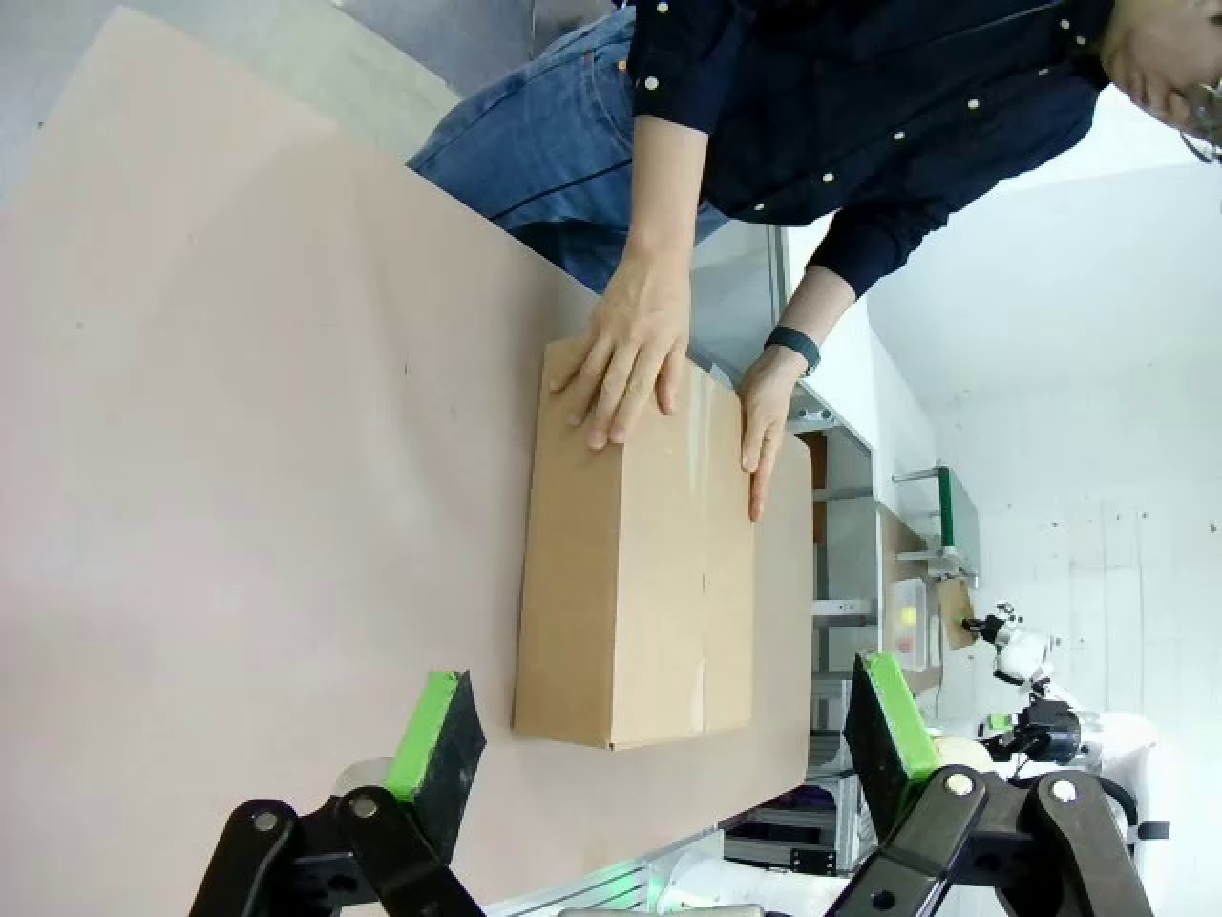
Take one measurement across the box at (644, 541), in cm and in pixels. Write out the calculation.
Actual size ≈ 28.4 cm
Endpoints: (630, 745), (654, 404)
Size in pixels = √((654 − 630)² + (745 − 404)²) = 342 px
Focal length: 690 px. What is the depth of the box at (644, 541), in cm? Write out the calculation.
Depth = focal length × actual size / size in pixels = 690 × 28.4 / 342 = 57.3 cm
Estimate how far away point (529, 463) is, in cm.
60.7
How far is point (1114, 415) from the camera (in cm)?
273.5
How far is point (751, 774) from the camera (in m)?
0.897
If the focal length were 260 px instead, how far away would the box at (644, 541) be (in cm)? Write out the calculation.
Depth = focal length × actual size / size in pixels = 260 × 28.4 / 342 = 21.6 cm
